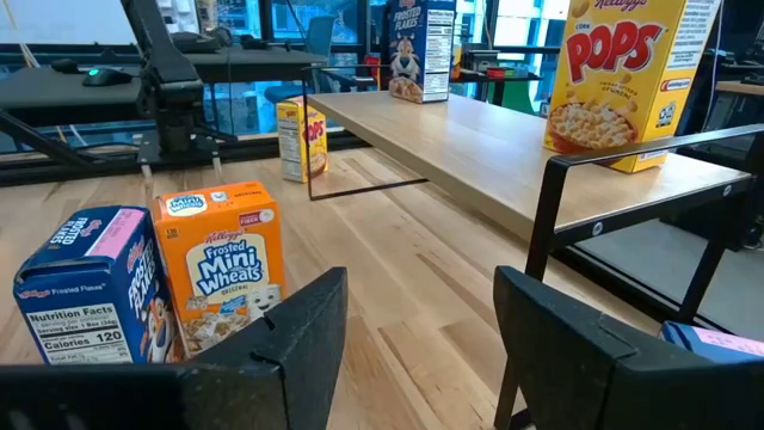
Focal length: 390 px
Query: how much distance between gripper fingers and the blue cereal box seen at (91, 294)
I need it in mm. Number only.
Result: 177
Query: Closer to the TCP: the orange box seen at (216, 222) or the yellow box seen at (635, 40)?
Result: orange box
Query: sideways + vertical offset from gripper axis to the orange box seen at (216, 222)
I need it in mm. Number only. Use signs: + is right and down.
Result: (-121, 34)
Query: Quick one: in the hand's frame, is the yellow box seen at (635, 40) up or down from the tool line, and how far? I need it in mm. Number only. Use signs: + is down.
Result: -74
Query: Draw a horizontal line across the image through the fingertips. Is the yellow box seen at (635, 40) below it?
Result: no
